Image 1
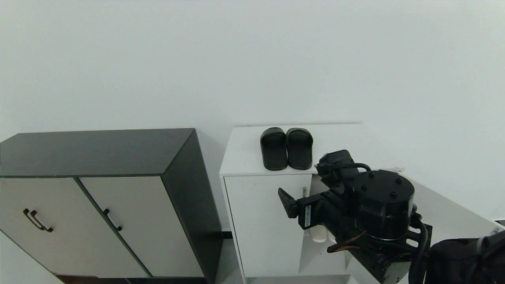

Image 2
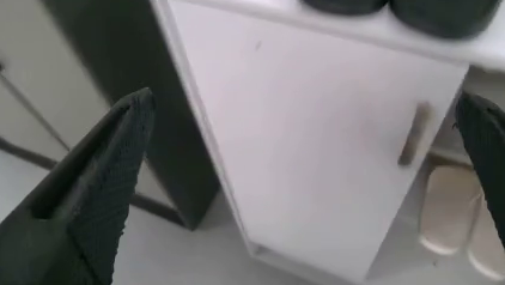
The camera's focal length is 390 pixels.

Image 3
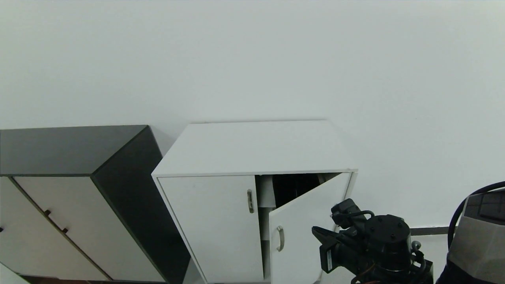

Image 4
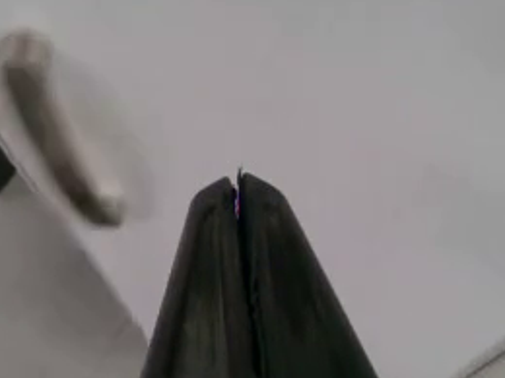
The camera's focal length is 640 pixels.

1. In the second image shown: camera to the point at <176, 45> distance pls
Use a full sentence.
The range from the camera to the point at <176, 45> is 16.8 inches.
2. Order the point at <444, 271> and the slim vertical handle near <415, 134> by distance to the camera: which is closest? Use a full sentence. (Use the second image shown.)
Checking the point at <444, 271> against the slim vertical handle near <415, 134>, the one with less depth is the slim vertical handle near <415, 134>.
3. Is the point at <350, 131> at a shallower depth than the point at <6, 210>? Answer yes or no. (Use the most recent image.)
yes
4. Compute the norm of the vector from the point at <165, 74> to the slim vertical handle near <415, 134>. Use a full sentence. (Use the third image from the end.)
The actual distance between the point at <165, 74> and the slim vertical handle near <415, 134> is close to 20.1 inches.
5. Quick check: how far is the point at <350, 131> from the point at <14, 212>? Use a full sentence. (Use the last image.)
The point at <14, 212> lies at a distance from the point at <350, 131> of about 32.1 inches.
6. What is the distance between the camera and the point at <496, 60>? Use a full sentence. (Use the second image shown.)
The distance between the lens and the point at <496, 60> is 10.8 inches.
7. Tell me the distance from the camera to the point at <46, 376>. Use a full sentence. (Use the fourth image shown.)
The photo places the point at <46, 376> at a depth of 35.7 inches.
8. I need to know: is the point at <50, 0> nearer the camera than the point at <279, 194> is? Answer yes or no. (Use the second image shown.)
yes
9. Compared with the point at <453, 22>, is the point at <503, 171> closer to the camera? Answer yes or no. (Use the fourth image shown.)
no
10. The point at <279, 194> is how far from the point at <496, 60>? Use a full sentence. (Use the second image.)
The straight-line distance between the point at <496, 60> and the point at <279, 194> is 17.1 inches.
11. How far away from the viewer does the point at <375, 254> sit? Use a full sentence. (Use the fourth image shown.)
The point at <375, 254> has a depth from the camera of 18.1 inches.
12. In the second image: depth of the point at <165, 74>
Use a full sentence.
The point at <165, 74> lies at roughly 29.8 inches from the camera.
